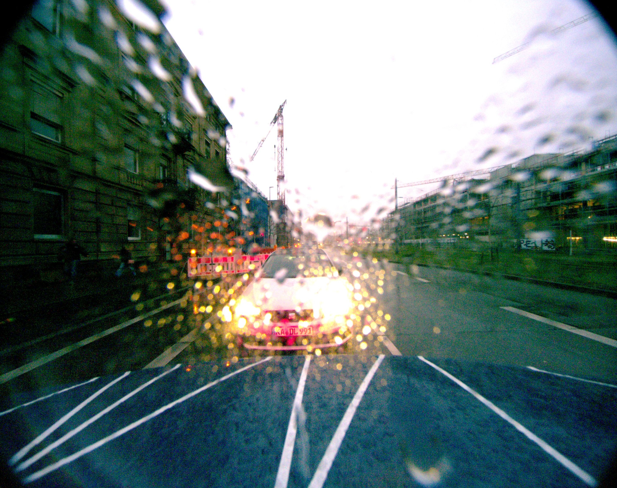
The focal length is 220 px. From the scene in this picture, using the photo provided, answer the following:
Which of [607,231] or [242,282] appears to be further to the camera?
[607,231]

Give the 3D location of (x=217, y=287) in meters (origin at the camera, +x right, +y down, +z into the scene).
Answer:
(-4.49, 2.00, 10.58)

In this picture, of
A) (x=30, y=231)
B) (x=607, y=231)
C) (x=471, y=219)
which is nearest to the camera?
(x=30, y=231)

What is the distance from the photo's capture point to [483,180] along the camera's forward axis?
63.0 metres

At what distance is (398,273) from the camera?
35.7 ft

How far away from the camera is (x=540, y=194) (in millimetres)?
44859

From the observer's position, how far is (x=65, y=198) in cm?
843

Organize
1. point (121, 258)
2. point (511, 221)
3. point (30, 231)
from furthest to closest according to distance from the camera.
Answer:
point (511, 221) > point (121, 258) > point (30, 231)

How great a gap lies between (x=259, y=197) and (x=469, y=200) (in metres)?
63.0

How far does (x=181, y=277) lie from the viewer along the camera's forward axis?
10353 mm

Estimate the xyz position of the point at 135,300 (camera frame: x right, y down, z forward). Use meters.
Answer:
(-5.52, 1.70, 6.87)

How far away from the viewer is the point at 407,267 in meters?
12.9

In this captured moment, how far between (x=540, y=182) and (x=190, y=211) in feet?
207

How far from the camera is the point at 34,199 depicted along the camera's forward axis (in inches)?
300

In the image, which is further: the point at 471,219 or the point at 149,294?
the point at 471,219

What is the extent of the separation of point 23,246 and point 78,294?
8.23 ft

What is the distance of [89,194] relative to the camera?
928cm

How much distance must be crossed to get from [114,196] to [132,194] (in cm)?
100

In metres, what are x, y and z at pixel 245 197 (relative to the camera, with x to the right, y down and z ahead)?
(-7.23, -5.46, 24.42)

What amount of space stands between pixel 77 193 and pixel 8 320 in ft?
20.2

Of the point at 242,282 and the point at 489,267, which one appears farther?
the point at 489,267

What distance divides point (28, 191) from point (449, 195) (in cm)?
8958

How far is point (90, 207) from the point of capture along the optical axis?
30.4 ft
